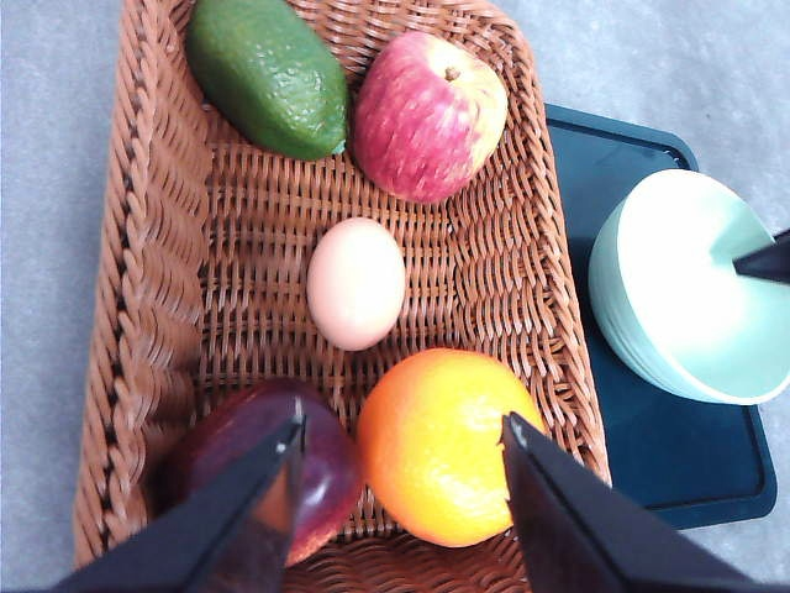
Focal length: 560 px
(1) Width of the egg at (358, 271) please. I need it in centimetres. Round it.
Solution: 4 cm
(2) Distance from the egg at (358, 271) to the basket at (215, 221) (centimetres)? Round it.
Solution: 8 cm
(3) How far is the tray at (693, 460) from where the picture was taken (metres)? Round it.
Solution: 0.35 m
